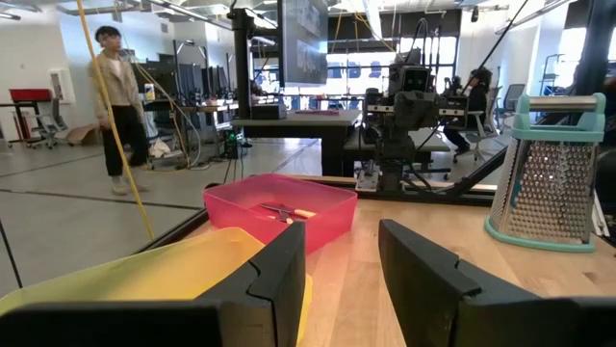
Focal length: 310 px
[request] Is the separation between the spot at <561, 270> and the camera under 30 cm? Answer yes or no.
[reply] no
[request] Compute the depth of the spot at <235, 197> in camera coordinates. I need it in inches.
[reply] The spot at <235, 197> sits about 27.7 in away.
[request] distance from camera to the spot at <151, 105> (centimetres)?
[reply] I'd estimate 451.0 cm.
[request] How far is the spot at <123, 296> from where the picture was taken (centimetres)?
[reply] Its depth is about 37.4 cm.
